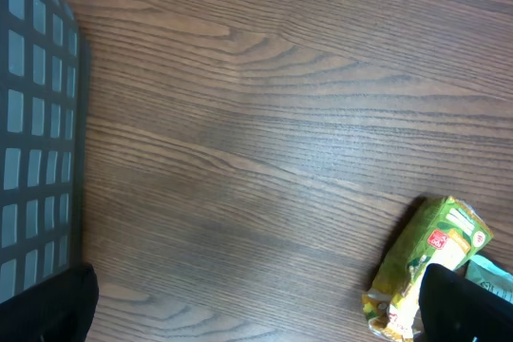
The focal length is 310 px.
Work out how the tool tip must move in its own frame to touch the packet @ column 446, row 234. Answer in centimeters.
Right: 16.6 centimeters, down: 9.2 centimeters and forward: 14.4 centimeters
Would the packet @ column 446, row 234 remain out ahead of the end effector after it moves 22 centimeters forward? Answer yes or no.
No
